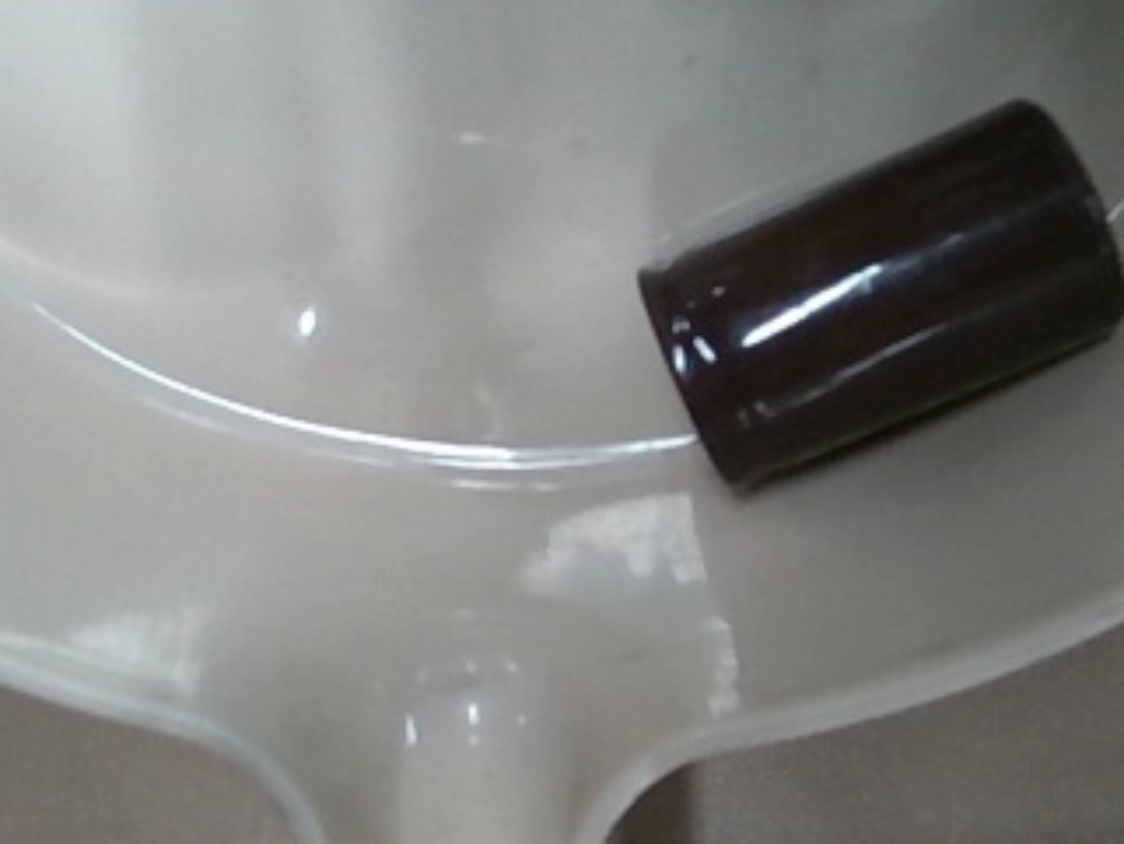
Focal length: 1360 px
Operator: Does nudging the cylinder at (880, 288) on its left side, as the camera sees it, move it closer or farther, relative to the dustpan?
Robot: farther
Operator: To centre the dustpan in the frame, would a left or right pan of the camera help?
Robot: left
Operator: If you slide a sheet of paper down over the printed photo from its top edge, which of the cylinder at (880, 288) or the dustpan gets hidden first?
Robot: the dustpan
